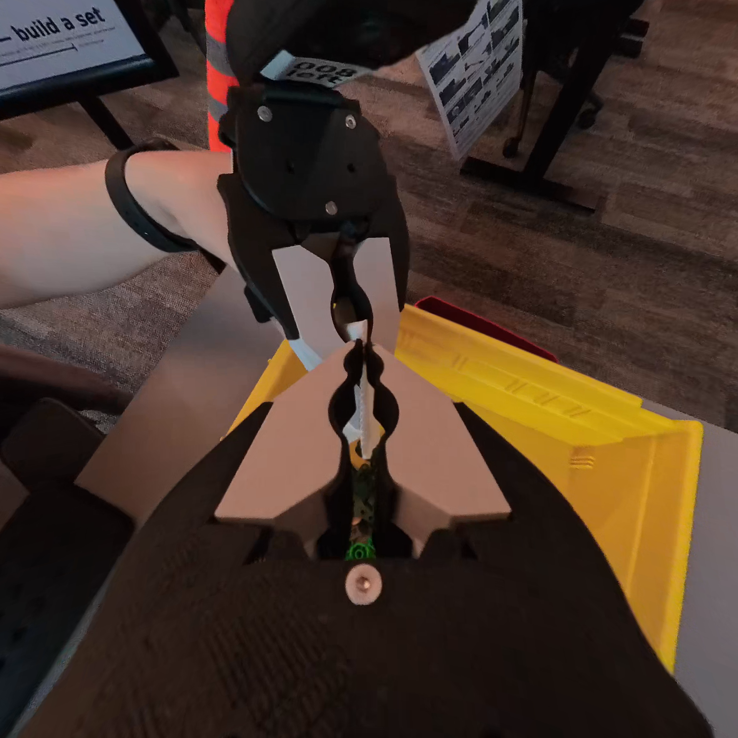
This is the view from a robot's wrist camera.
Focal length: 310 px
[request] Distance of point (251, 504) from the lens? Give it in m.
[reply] Roughly 0.066 meters.
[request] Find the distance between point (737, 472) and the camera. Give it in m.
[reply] Point (737, 472) sits about 0.274 meters away.
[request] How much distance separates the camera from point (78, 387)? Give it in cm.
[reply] I'd say 63.6 centimeters.
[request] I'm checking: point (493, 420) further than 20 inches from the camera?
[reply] no
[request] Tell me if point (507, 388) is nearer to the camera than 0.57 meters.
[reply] yes
